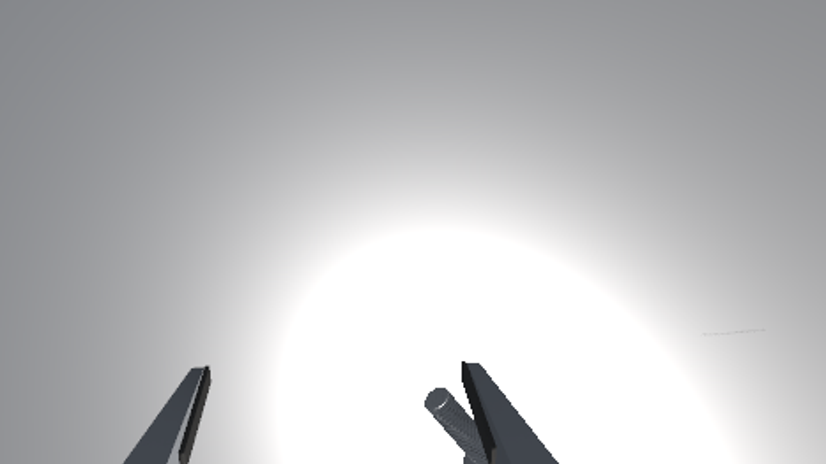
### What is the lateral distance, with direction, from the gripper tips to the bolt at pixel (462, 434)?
Right 3.4 centimetres

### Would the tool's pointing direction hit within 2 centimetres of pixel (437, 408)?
No

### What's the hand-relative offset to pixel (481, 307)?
Right 4.0 centimetres; up 0.1 centimetres; forward 3.2 centimetres

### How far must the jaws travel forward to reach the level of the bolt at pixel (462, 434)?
1.7 centimetres

